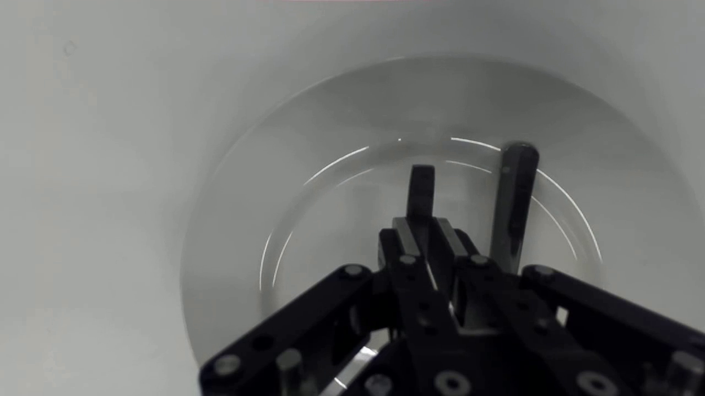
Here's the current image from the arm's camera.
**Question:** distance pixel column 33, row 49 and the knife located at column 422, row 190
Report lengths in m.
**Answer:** I get 0.219 m.

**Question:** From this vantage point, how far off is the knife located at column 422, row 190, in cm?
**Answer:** The camera is 16.4 cm from the knife located at column 422, row 190.

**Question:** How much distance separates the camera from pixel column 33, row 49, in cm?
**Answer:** The depth is 20.3 cm.

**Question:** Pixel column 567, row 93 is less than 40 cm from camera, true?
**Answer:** Yes.

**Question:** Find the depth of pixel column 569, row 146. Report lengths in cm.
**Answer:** Around 17.0 cm.

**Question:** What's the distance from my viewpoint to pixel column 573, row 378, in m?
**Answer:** The depth is 0.070 m.

